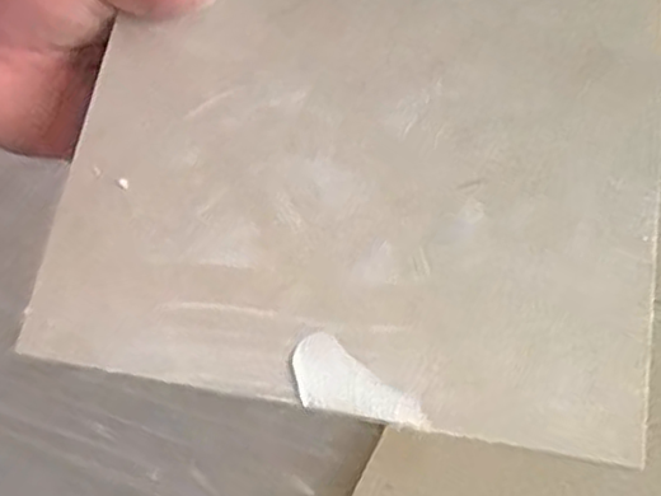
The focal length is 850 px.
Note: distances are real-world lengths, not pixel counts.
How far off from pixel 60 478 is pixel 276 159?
348 mm

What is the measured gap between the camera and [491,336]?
0.313m

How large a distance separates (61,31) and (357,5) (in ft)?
0.400

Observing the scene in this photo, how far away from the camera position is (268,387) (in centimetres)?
30.1

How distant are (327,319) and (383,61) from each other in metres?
0.110

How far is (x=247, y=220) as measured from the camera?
1.065ft

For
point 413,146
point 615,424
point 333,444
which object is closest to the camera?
point 615,424

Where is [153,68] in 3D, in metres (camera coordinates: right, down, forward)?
(-0.071, -0.072, 0.342)

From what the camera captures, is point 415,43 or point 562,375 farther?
point 415,43

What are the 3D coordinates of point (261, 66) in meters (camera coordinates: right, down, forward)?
(-0.028, -0.073, 0.344)

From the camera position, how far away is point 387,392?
0.986ft

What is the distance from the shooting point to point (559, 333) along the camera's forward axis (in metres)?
0.314

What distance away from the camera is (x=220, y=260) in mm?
319

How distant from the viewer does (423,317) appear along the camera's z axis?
315 mm

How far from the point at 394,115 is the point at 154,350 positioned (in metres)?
0.132

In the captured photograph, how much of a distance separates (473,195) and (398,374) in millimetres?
78

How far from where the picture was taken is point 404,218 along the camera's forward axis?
328 mm

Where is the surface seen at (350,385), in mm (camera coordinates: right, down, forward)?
(7, 48, 299)

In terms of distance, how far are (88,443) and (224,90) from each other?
1.151ft

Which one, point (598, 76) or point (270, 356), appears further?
point (598, 76)

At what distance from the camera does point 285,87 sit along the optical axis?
13.48 inches

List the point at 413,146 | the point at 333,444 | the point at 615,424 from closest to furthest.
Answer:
the point at 615,424 → the point at 413,146 → the point at 333,444
